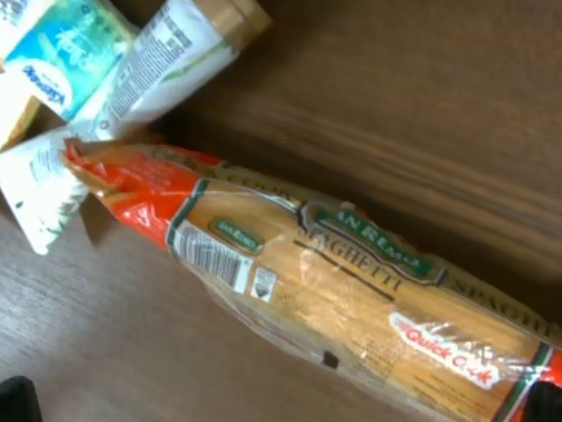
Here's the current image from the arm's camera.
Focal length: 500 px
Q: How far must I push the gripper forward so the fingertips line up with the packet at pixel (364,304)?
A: approximately 0.116 meters
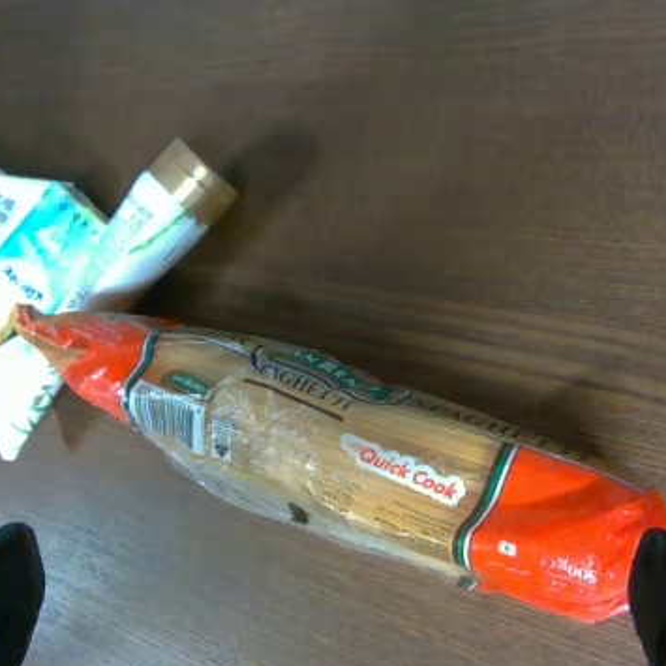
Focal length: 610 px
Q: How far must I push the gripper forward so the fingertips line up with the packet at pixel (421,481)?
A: approximately 0.111 meters
